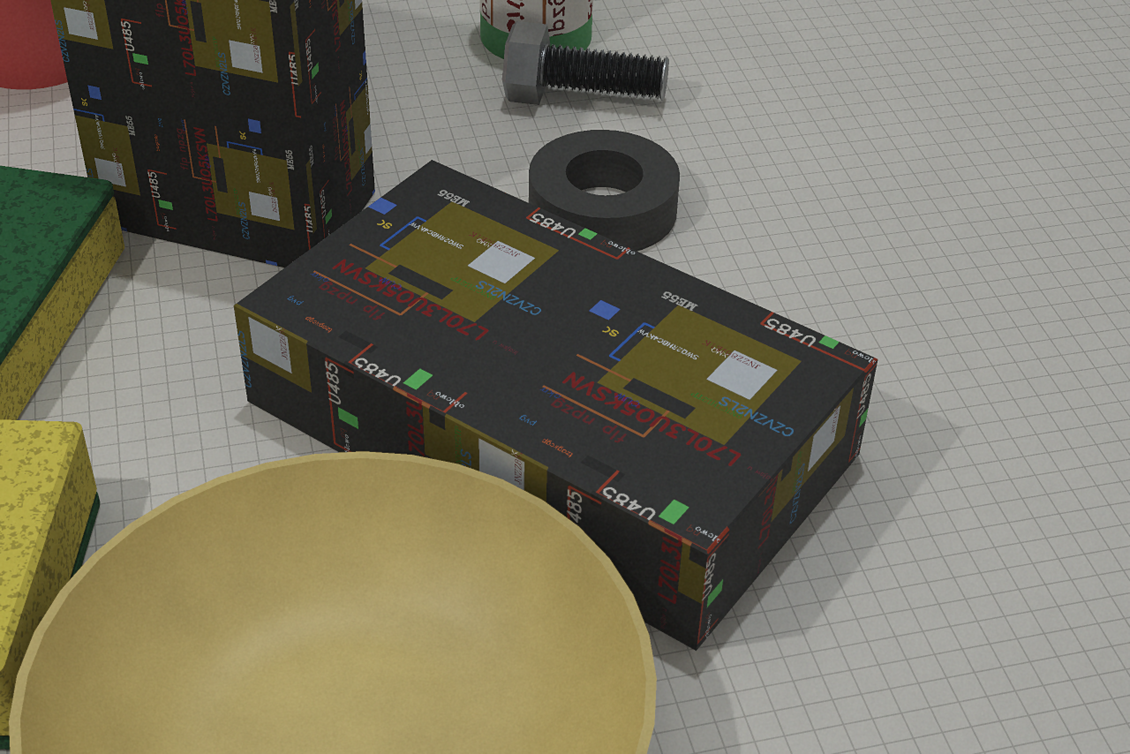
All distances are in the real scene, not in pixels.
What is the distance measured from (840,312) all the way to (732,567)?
166 mm

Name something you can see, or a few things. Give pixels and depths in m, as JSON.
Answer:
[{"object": "box", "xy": [564, 382], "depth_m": 0.553}, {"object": "bolt", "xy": [574, 68], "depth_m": 0.748}]

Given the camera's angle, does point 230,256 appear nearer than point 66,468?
No

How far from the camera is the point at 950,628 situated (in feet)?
1.77

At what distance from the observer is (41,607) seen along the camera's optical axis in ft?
1.67

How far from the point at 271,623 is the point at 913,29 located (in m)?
0.46

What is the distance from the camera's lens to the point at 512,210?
62.2 cm

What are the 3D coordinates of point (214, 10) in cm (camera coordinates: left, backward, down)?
(12.4, -59.5, -13.0)

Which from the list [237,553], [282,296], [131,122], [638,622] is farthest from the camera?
[131,122]

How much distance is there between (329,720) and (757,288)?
25.9 centimetres

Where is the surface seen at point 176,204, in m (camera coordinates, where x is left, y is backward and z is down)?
(0.154, -0.664, -0.068)

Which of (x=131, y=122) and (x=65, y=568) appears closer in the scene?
(x=65, y=568)

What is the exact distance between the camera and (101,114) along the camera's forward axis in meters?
0.65

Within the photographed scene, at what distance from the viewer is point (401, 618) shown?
20.93 inches

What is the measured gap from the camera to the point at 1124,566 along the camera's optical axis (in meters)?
0.56

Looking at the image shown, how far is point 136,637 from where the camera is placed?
19.94 inches

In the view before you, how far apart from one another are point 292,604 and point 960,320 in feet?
0.94

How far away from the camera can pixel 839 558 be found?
0.56m
